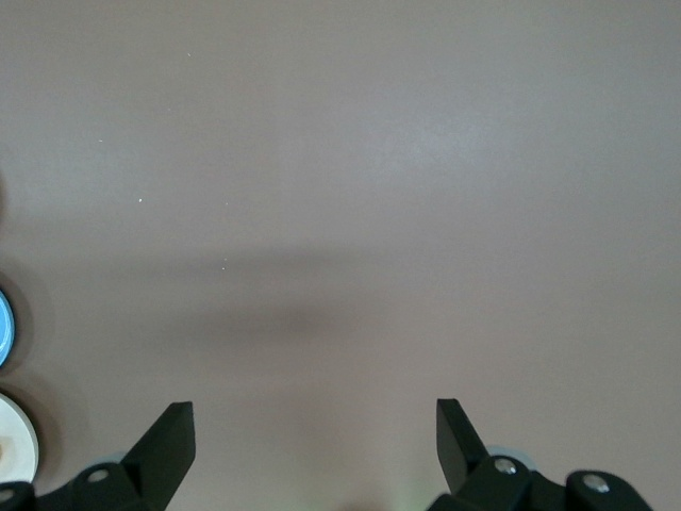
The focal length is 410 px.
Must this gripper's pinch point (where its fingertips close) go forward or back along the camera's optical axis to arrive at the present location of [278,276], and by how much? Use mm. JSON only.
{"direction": "forward", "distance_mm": 454}

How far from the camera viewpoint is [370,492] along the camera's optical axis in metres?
0.668

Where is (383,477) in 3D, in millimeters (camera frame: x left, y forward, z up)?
(-65, 663, -357)

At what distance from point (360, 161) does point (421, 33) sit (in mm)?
188

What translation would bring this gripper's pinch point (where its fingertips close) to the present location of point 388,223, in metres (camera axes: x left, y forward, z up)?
(-0.077, 0.433, 0.109)

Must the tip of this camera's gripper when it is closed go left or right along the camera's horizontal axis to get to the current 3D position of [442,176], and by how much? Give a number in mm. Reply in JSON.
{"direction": "right", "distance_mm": 151}

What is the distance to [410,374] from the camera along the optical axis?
63.2 centimetres

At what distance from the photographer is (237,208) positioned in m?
0.605

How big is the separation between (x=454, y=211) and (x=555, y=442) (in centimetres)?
39.8

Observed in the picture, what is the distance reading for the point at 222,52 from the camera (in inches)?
22.45

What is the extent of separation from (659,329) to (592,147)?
0.287m

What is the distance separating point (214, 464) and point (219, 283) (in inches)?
12.11

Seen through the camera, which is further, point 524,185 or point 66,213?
point 66,213

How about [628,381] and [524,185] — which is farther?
[628,381]

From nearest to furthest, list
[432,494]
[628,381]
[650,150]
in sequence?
1. [650,150]
2. [628,381]
3. [432,494]

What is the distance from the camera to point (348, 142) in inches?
22.87

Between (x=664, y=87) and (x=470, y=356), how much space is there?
45.1cm

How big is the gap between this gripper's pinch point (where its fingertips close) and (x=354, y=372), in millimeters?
488

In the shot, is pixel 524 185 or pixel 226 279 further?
pixel 226 279

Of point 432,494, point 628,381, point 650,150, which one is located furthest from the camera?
point 432,494

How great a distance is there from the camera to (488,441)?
0.643 m

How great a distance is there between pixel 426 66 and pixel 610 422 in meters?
0.598

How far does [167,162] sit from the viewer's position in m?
0.599

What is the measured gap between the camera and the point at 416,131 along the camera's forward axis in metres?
0.574

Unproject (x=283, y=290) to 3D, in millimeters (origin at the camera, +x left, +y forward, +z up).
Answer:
(90, 621, -50)

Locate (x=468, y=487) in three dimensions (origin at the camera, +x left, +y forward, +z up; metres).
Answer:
(-0.030, 0.098, -0.055)

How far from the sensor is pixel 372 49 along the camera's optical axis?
0.559m
